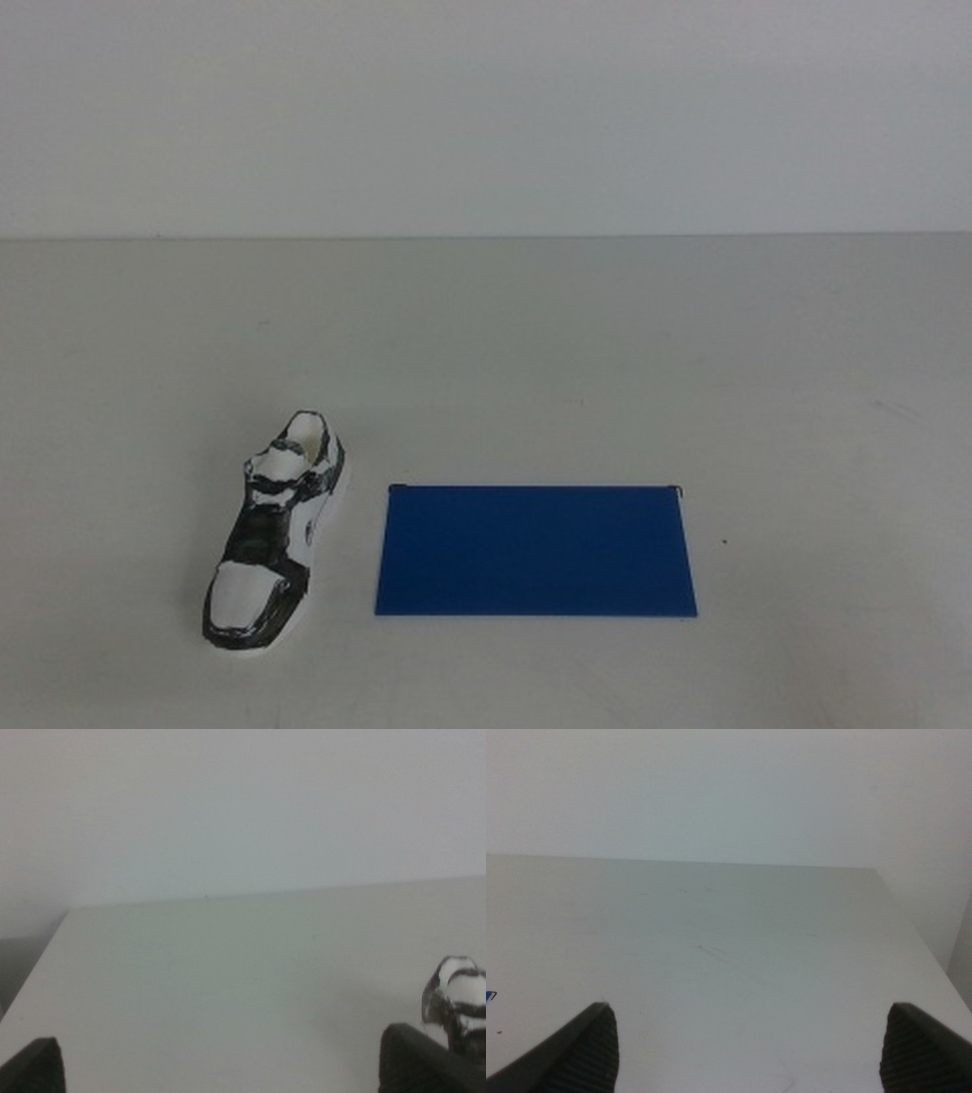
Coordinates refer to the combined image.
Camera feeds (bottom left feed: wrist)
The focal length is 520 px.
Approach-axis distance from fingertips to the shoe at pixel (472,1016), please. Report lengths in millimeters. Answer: around 159 mm
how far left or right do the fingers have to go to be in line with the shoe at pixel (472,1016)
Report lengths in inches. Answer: 5.7 in to the right
